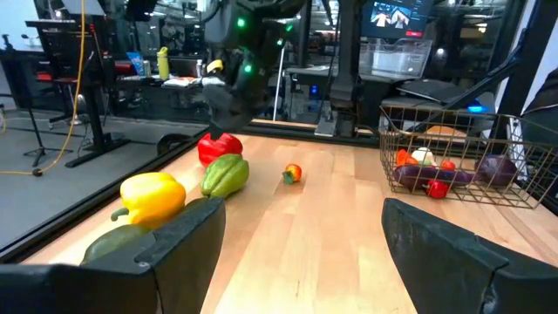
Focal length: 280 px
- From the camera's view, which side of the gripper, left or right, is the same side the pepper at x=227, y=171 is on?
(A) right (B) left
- (B)
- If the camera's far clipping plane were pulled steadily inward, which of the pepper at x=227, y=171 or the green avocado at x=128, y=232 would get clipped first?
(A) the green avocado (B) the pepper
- (B)
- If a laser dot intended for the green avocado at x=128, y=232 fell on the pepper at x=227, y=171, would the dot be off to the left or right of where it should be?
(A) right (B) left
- (A)
